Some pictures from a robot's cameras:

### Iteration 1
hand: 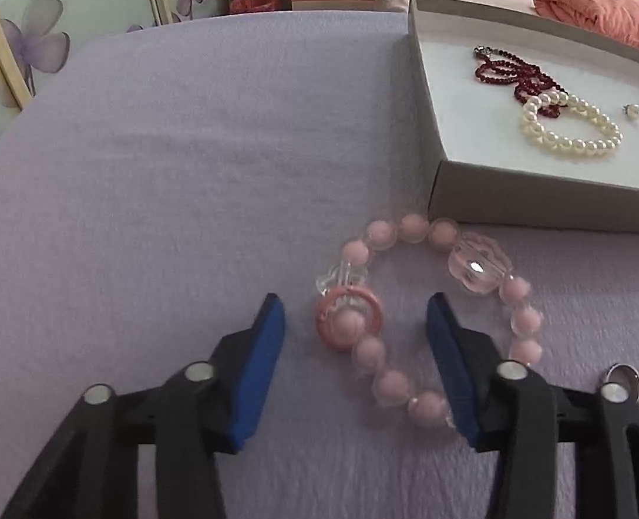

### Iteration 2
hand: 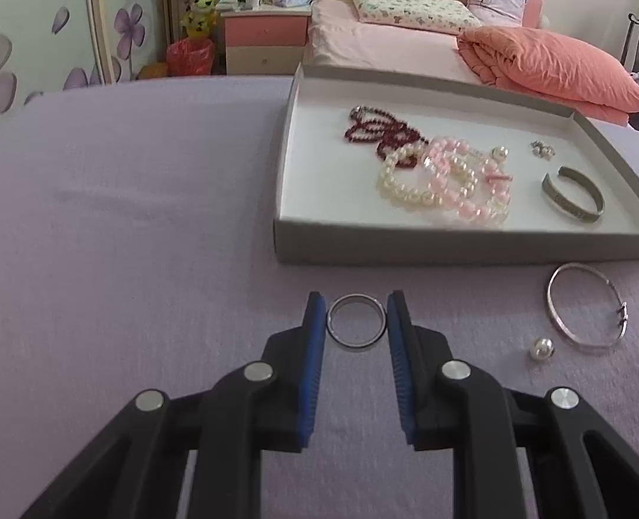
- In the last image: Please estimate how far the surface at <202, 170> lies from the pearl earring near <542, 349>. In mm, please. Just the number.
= 252
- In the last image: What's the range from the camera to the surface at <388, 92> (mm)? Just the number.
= 320
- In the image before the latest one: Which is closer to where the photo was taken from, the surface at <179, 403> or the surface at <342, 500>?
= surface at <179, 403>
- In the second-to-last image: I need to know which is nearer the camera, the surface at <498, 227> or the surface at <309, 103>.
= surface at <498, 227>
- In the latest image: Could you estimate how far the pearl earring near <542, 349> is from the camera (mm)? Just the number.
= 165
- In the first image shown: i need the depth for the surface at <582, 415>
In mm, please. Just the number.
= 61
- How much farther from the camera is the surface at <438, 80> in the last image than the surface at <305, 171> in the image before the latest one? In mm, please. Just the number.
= 143
